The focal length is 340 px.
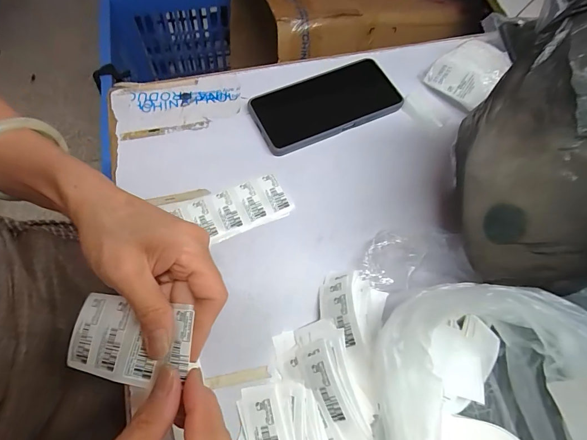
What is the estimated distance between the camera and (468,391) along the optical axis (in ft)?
0.818

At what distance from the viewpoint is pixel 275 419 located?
26.4 centimetres

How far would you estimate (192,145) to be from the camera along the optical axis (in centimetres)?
36.8

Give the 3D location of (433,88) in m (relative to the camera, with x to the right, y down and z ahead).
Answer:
(0.163, -0.155, 0.415)

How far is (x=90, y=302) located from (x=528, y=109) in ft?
1.035

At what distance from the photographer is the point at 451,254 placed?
312mm

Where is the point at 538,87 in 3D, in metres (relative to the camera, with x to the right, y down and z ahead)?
(0.149, -0.081, 0.222)

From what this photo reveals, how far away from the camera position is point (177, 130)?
36.6 cm

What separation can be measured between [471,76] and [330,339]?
0.323 meters

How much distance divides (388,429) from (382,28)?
0.669 metres

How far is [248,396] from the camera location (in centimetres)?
27.5

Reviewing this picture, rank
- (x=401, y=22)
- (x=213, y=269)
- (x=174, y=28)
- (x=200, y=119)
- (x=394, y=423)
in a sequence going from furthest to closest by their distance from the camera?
(x=174, y=28)
(x=401, y=22)
(x=200, y=119)
(x=394, y=423)
(x=213, y=269)

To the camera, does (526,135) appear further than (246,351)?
No

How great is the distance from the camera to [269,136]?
36.4 centimetres

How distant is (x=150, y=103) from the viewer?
378mm

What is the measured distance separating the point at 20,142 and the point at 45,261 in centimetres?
15.4

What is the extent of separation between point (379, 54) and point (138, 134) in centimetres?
30.9

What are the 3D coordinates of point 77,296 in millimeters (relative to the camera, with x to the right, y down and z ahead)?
(-220, 78, 326)

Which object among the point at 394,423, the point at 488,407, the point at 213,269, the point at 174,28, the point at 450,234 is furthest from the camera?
the point at 174,28

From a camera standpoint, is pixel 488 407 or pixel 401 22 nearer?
pixel 488 407

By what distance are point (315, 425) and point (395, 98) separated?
0.340 m

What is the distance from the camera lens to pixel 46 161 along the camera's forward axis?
216 mm

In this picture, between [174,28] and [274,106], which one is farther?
[174,28]
